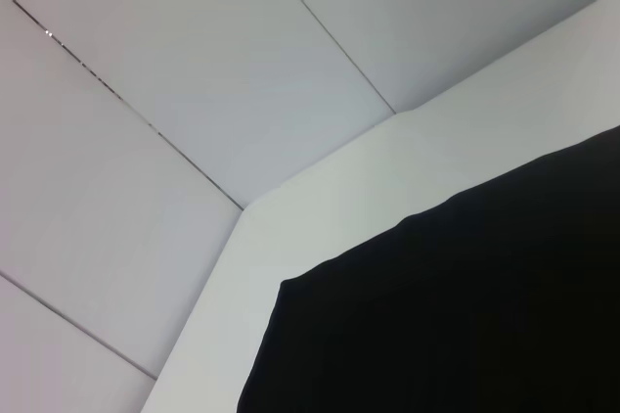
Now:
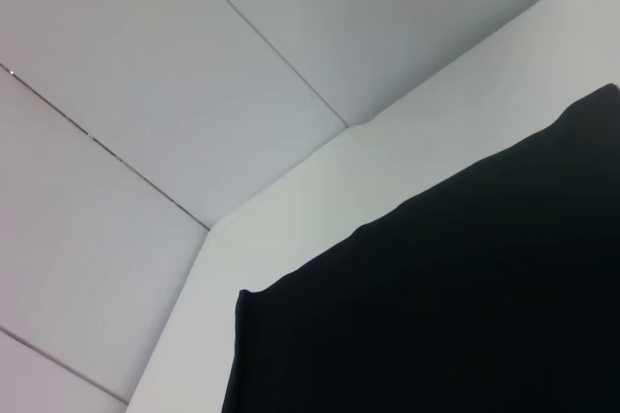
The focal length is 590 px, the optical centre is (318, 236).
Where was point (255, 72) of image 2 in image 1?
[303, 52]
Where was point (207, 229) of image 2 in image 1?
[241, 209]
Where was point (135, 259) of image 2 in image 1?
[169, 236]
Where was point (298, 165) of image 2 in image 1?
[339, 150]
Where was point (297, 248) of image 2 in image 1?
[337, 235]
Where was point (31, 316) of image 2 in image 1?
[66, 287]
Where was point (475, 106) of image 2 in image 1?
[537, 99]
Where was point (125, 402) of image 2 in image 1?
[154, 377]
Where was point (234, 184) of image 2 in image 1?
[272, 166]
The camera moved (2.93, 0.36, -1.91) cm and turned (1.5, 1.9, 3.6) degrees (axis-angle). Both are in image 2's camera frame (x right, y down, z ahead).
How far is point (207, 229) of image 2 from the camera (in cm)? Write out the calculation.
Match in image 1: (241, 209)
Lens distortion: small
Without the rotation = (241, 209) rotated by (-1.5, -1.9, -3.6) degrees = (220, 230)
Parallax in x = 220 - 207 = 13 px
Pixels from centre = 220 - 318 = -98 px
Depth = (focal length × move right - pixels from centre × move ahead) / parallax = (590 × 2.93 - (-98) × (-1.91)) / 13 = (1728.7 - 187.18) / 13 = 1541.52 / 13 = 118.6 cm
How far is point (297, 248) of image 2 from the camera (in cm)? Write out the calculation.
Match in image 1: (337, 235)
Lens distortion: small
Without the rotation = (337, 235) rotated by (-1.5, -1.9, -3.6) degrees = (318, 250)
Parallax in x = 318 - 297 = 21 px
Pixels from centre = 318 - 318 = 0 px
Depth = (focal length × move right - pixels from centre × move ahead) / parallax = (590 × 2.93 - 0 × (-1.91)) / 21 = (1728.7 - 0) / 21 = 1728.7 / 21 = 82.3 cm
